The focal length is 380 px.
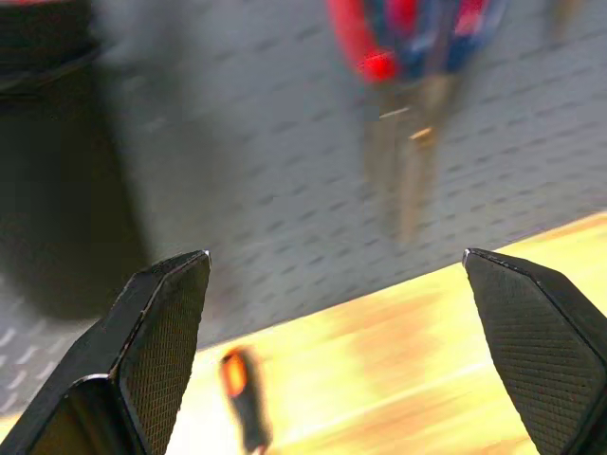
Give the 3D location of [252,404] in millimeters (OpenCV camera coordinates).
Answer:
(-38, 134, 285)

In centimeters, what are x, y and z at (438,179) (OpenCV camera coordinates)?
(10.9, -4.1, 29.9)

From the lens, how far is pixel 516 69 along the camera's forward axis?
0.828 feet

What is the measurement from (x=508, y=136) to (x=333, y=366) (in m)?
0.227

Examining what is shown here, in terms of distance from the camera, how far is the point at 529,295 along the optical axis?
75mm

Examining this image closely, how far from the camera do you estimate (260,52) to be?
211mm

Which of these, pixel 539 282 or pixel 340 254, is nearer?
pixel 539 282

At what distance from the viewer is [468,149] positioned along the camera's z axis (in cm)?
28.6

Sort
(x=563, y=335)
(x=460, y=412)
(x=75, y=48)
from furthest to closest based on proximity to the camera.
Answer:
(x=460, y=412) > (x=75, y=48) > (x=563, y=335)

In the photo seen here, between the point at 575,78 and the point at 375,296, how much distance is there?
8.97 inches

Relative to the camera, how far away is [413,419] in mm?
257

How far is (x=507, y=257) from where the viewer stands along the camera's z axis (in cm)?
9.0

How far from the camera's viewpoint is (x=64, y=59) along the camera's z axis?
0.379ft

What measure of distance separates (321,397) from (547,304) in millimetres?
241

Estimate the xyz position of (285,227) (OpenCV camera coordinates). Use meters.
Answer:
(-0.014, -0.003, 0.294)

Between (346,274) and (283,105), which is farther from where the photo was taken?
(346,274)

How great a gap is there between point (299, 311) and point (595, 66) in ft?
0.989

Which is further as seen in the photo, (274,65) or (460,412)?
(460,412)

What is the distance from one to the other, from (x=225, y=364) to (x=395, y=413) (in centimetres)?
14.2

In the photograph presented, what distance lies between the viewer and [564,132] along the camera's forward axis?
11.76 inches

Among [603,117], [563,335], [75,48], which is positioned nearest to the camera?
[563,335]

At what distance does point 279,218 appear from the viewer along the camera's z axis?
0.942ft

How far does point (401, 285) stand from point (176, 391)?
0.941 feet
